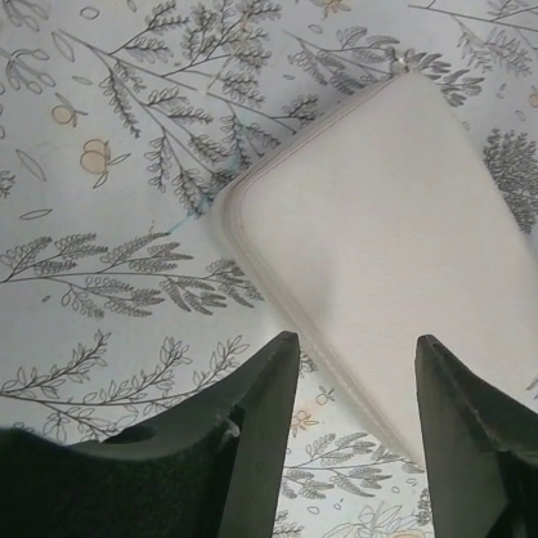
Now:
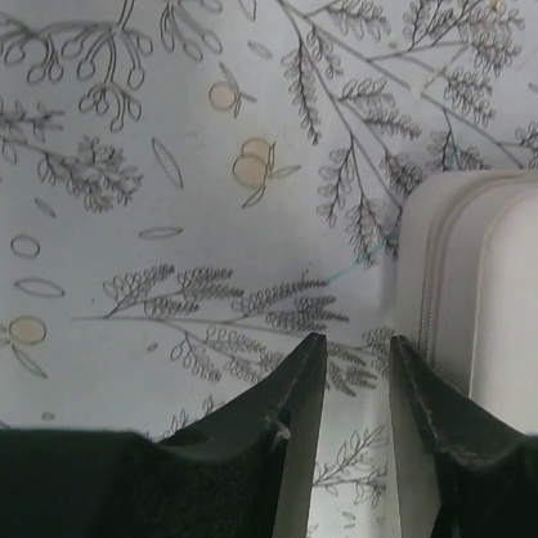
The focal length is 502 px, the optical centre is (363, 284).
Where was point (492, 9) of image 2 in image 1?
[243, 31]
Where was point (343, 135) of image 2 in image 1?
[156, 129]
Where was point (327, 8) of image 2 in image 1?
[124, 47]
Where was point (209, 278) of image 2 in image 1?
[79, 242]
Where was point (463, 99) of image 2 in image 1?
[238, 92]
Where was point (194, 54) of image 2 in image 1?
[36, 89]
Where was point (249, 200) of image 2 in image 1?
[97, 182]
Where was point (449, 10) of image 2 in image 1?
[212, 36]
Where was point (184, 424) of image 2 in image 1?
[83, 354]
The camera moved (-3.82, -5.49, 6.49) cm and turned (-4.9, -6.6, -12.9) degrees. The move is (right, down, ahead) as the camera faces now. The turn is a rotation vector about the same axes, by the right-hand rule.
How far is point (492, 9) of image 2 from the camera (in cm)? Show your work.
Match in image 1: (243, 31)
Lens distortion: small
With the camera's turn undone = (243, 31) rotated by (4.9, 6.6, 12.9) degrees = (364, -36)
Disparity in x = 364 - 492 = -128 px
Pixels from centre = 364 - 363 = 1 px
Depth = (focal length * move right - pixels from centre * move ahead) / disparity = (502 * (-3.82) - 1 * 6.49) / (-128) = (-1917.64 - 6.49) / (-128) = -1924.13 / (-128) = 15.0 cm
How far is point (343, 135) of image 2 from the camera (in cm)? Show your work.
Match in image 1: (156, 129)
Lens distortion: small
With the camera's turn undone = (156, 129) rotated by (4.9, 6.6, 12.9) degrees = (259, 51)
Disparity in x = 259 - 343 = -84 px
Pixels from centre = 259 - 363 = -104 px
Depth = (focal length * move right - pixels from centre * move ahead) / disparity = (502 * (-3.82) - (-104) * 6.49) / (-84) = (-1917.64 - (-674.96)) / (-84) = -1242.68 / (-84) = 14.8 cm
